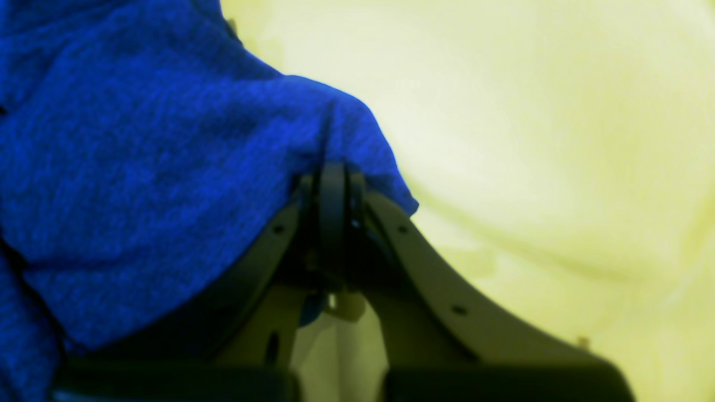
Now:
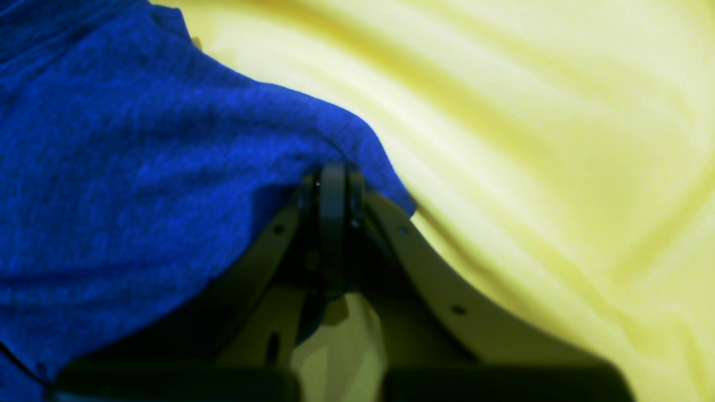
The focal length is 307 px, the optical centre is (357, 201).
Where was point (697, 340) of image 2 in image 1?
out of view
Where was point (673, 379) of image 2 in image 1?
out of view
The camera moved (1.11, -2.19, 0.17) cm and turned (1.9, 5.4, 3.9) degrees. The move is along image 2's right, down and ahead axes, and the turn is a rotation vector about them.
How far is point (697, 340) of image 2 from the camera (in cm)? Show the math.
Match in image 1: out of view, so can't triangulate
Depth: about 11.2 cm
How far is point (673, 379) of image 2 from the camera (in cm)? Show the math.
Match in image 1: out of view, so can't triangulate
Depth: about 11.3 cm
